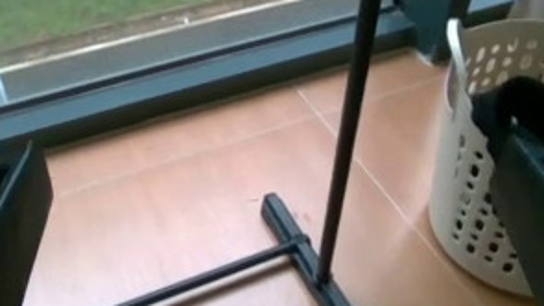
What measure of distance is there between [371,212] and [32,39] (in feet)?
2.353

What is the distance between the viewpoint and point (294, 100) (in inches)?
53.63

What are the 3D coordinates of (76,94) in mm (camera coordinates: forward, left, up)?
(1222, 405, 119)

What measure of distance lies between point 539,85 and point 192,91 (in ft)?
2.247

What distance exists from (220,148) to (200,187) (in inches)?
4.51

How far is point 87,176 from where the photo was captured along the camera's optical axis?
116.3 centimetres

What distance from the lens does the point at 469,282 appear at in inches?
40.62

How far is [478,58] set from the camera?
1.083 m

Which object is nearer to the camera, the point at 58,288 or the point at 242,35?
the point at 58,288

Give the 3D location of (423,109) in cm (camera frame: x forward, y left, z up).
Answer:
(136.4, -32.7, 9.4)

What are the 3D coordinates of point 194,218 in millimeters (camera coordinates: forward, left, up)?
(1101, 146, -121)

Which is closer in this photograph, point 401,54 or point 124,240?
point 124,240

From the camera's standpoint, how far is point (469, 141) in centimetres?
88.1

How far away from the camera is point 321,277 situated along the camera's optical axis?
38.05 inches

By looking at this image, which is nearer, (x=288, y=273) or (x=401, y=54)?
(x=288, y=273)

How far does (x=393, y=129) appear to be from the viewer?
130.7cm

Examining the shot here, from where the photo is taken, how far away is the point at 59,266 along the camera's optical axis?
3.305 feet

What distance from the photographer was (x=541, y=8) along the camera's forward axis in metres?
1.356

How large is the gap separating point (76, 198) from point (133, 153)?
15.4 centimetres

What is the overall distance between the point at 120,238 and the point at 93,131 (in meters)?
0.274

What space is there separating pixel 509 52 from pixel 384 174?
0.313 m
